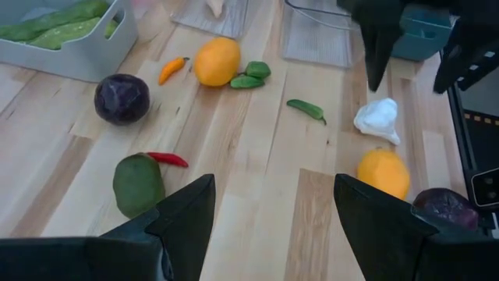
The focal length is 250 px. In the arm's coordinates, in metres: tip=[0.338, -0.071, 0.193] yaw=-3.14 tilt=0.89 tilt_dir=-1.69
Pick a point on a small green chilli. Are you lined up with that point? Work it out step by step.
Small green chilli: at (307, 108)
Where the gripper would land, going straight down: (237, 249)
Gap right in the picture: about 0.095 m
Gap up in the picture: about 0.190 m
Picture right, in the arm's axes = (cos(yaw), sin(yaw)) = (cos(-3.14), sin(-3.14)) = (-1.000, -0.002)
Picture up, in the arm's axes = (-sin(yaw), cos(yaw)) = (0.002, -1.000)
Move = gap right * picture right + gap up * picture up = 0.095 * (-1.000, -0.002) + 0.190 * (0.002, -1.000) = (-0.095, -0.190) m
New position = tip + move = (0.338, -0.071) + (-0.095, -0.190) = (0.243, -0.261) m
Distance to move = sqrt((-0.095)^2 + (-0.190)^2) = 0.212 m
Lined up (within 0.02 m)? 0.212 >= 0.02, so no
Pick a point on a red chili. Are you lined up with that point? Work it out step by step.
Red chili: at (168, 158)
Where the gripper would land, going straight down: (237, 249)
Gap right in the picture: about -0.088 m
Gap up in the picture: about 0.101 m
Picture right, in the arm's axes = (cos(yaw), sin(yaw)) = (cos(-3.14), sin(-3.14)) = (-1.000, -0.002)
Picture up, in the arm's axes = (-sin(yaw), cos(yaw)) = (0.002, -1.000)
Move = gap right * picture right + gap up * picture up = -0.088 * (-1.000, -0.002) + 0.101 * (0.002, -1.000) = (0.088, -0.101) m
New position = tip + move = (0.338, -0.071) + (0.088, -0.101) = (0.426, -0.172) m
Distance to move = sqrt(0.088^2 + (-0.101)^2) = 0.134 m
Lined up (within 0.02 m)? 0.134 >= 0.02, so no
